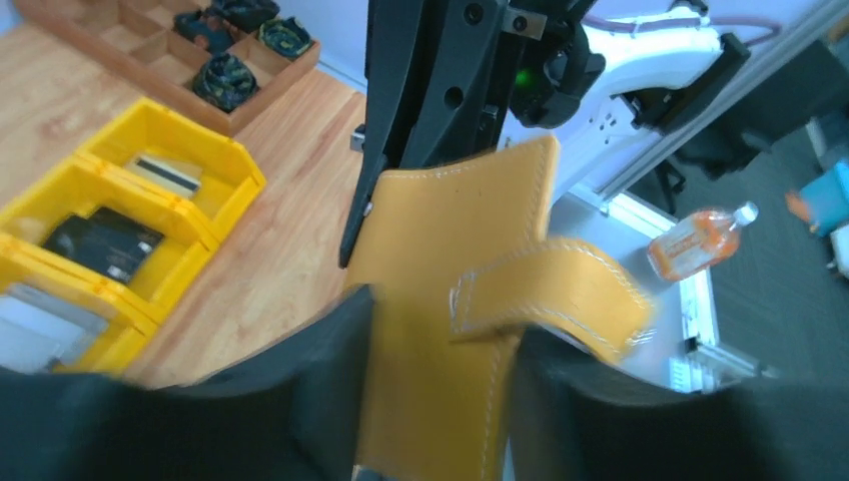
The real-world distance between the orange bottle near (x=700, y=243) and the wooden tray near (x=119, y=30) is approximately 1.071 m.
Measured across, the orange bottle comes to 0.103 m.
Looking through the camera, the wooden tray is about 0.679 m away.
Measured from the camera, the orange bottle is 0.816 m away.
